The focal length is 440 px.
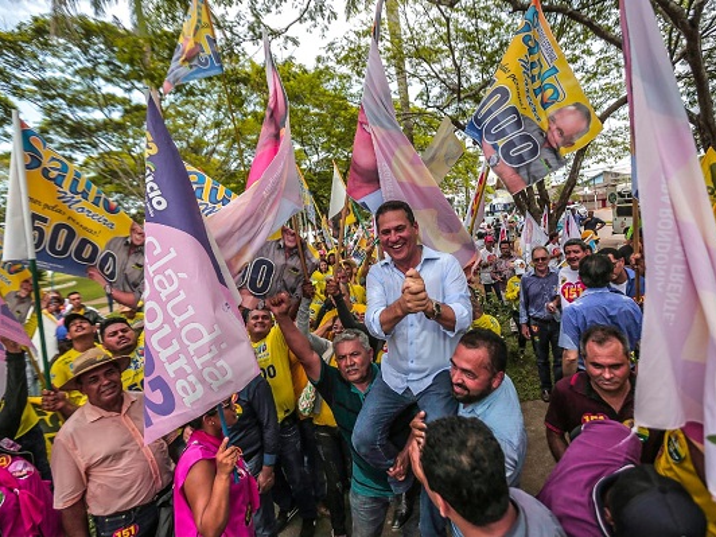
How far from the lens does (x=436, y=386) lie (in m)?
2.42

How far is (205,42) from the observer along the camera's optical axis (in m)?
3.56

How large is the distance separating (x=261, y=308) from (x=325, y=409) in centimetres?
100

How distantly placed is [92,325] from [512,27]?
1017cm

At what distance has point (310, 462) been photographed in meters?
3.94

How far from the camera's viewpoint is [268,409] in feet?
10.7

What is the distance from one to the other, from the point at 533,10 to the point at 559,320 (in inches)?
134

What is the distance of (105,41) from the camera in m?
10.2

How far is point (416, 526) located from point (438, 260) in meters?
1.98

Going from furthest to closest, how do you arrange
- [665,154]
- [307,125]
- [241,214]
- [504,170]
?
[307,125] > [504,170] > [241,214] > [665,154]

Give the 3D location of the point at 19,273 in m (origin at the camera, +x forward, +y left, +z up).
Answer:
(4.71, 3.53, -0.06)

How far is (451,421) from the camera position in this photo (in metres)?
1.57

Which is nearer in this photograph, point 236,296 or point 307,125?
point 236,296

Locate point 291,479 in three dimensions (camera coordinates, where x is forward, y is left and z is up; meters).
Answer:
(3.67, 0.55, -1.75)

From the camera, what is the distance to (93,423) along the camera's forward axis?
2529 millimetres

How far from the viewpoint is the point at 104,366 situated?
2668 millimetres

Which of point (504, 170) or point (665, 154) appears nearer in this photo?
point (665, 154)

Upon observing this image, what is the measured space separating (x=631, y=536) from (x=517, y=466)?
0.66m

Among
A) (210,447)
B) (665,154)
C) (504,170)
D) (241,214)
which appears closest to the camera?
(665,154)

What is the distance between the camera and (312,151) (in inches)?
801

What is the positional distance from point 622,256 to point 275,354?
4.43 metres

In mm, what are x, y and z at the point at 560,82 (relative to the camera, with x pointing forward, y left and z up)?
(3560, -1675, 1534)

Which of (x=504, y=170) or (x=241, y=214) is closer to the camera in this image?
(x=241, y=214)
